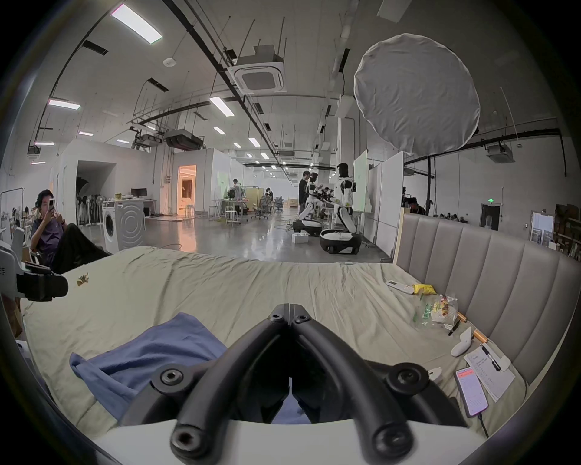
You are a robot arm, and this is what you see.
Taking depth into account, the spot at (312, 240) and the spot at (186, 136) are 6.21 m apart.
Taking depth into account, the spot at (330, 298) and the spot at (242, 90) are 4.18 m apart.
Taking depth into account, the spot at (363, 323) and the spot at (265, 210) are 6.63 m apart.
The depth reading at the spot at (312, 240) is 3.77 m.
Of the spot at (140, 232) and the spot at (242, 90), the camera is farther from the spot at (242, 90).
